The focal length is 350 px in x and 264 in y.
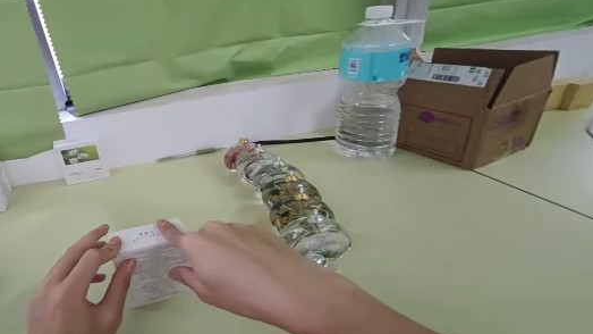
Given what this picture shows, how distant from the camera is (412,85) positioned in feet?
2.200

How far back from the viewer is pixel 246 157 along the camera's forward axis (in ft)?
1.949

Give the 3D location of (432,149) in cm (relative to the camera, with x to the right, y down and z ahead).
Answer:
(19.6, -4.6, 70.9)

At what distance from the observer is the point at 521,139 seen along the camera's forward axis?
750mm

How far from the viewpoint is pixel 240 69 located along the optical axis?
718mm

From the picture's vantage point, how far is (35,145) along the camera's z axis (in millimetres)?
489

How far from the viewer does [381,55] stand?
0.565 meters

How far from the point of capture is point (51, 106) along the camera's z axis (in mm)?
476

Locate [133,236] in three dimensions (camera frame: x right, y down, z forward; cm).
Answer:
(-15.2, 9.5, 34.5)

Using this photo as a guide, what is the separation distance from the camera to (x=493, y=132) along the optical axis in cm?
67.0

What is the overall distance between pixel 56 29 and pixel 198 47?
262 mm

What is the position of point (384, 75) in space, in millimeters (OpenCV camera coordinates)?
(120, -174, 582)

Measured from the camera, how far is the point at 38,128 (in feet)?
1.571
